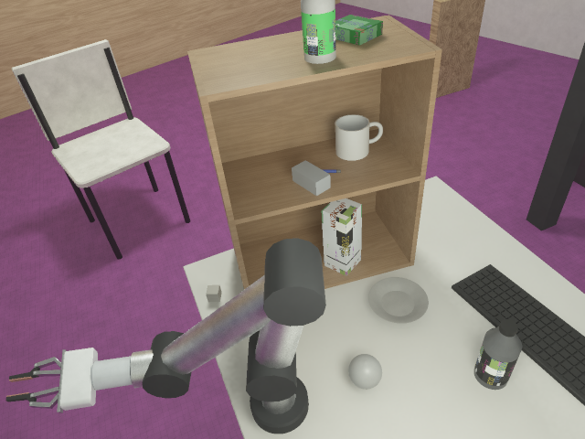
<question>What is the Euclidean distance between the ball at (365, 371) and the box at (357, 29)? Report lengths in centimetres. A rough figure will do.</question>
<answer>66cm.</answer>
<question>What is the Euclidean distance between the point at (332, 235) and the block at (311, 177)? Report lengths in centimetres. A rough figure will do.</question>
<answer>19cm.</answer>
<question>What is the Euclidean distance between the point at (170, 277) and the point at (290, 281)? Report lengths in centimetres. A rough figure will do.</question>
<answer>156cm.</answer>
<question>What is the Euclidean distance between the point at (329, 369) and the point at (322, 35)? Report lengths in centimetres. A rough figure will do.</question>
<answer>67cm.</answer>
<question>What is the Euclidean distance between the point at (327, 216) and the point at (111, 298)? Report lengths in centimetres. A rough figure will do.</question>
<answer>134cm.</answer>
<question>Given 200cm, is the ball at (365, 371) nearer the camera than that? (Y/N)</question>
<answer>Y.</answer>
